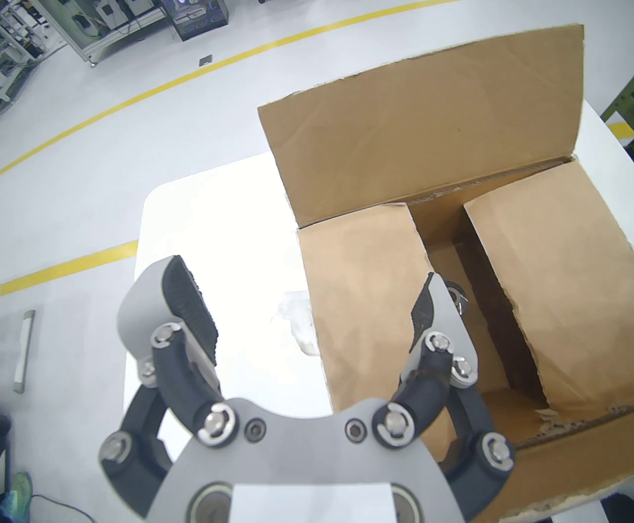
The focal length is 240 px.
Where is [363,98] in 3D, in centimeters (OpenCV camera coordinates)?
(4.7, -14.2, 19.9)

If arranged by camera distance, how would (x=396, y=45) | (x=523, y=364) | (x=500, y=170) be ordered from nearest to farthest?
(x=500, y=170), (x=523, y=364), (x=396, y=45)

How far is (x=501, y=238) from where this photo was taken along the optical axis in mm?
243

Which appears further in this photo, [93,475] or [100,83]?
[100,83]

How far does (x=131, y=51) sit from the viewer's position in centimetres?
218.0

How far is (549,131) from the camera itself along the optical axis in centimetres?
21.3

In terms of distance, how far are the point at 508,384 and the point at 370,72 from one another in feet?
1.33

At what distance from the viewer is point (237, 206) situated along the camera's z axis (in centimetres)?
49.6

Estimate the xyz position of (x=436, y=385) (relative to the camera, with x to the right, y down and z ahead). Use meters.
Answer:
(0.039, 0.038, 0.072)

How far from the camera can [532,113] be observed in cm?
20.7

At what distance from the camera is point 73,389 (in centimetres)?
110.1

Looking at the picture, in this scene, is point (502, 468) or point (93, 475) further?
point (93, 475)

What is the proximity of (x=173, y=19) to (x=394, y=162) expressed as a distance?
2.88 meters

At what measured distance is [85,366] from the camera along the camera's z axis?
3.712 ft

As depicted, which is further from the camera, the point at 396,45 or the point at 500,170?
the point at 396,45

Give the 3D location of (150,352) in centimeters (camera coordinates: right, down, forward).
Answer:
(-5.4, 3.0, 7.8)

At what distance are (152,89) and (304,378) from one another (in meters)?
2.54

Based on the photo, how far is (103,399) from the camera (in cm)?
105.4

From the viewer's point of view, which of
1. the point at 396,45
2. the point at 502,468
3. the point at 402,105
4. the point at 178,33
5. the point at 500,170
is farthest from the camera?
the point at 178,33

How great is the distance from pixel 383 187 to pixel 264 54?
6.918 ft

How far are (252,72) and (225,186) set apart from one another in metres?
1.66

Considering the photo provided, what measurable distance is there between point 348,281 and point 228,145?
4.995 feet

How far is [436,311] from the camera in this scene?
96 mm
